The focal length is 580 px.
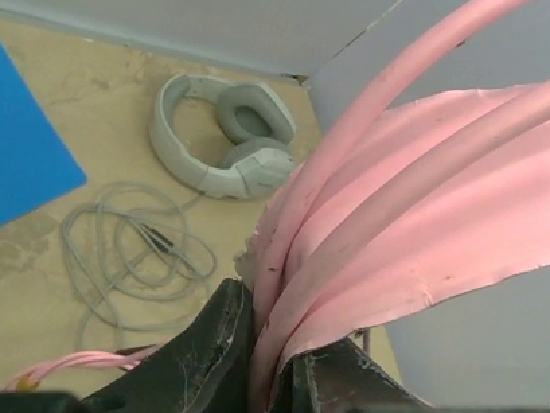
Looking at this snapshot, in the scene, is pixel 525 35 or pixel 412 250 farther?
pixel 525 35

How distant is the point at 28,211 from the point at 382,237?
59.3cm

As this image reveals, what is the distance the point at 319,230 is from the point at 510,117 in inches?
1.46

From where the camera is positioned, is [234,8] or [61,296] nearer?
[61,296]

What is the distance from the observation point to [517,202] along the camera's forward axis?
93 mm

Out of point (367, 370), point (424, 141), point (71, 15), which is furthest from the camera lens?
point (71, 15)

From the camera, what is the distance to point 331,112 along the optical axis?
102.6 cm

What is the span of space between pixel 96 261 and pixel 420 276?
1.968 feet

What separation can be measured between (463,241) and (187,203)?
26.92 inches

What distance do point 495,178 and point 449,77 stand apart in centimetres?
81.1

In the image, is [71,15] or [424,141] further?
[71,15]

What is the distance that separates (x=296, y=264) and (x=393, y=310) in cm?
2.0

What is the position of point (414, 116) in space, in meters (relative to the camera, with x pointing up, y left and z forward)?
(0.017, -0.027, 0.110)

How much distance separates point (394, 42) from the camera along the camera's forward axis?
931 millimetres

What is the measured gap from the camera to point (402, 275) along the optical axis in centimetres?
9.2

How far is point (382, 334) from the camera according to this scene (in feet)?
2.962

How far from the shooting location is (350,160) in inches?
4.18

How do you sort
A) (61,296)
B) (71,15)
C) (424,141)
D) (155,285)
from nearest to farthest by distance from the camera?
(424,141) < (61,296) < (155,285) < (71,15)

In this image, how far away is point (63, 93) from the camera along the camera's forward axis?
0.712m

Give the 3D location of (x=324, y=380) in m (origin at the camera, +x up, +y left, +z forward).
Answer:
(-0.024, -0.007, 0.082)

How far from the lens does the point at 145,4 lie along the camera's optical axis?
2.566 ft

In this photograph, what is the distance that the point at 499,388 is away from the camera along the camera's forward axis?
78.2 centimetres

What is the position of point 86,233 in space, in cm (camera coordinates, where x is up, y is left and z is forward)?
(-3.0, 20.8, 65.4)
